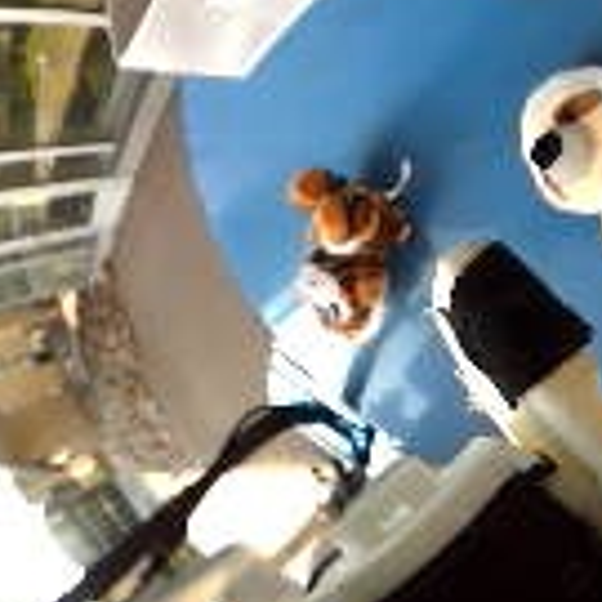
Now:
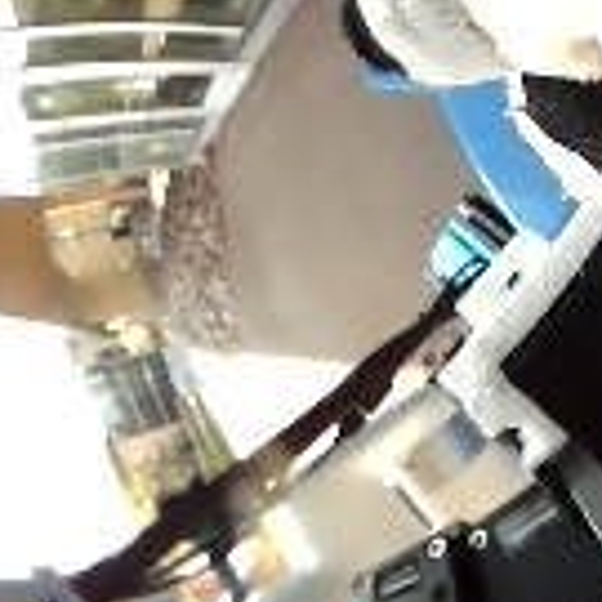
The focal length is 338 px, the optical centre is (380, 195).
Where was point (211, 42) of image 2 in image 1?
[91, 159]
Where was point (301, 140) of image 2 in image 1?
[188, 250]
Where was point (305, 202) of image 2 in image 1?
[205, 312]
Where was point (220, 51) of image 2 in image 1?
[99, 167]
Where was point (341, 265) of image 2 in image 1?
[252, 370]
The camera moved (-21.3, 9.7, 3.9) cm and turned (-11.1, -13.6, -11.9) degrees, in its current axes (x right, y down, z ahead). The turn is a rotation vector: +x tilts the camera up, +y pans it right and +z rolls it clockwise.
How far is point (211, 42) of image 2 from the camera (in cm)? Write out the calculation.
In image 1: (91, 159)
Lens distortion: too large to triangulate
Depth by eye: about 237.6 cm
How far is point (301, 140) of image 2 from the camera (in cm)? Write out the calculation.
In image 1: (188, 250)
Lens distortion: too large to triangulate
Depth by eye: about 224.8 cm
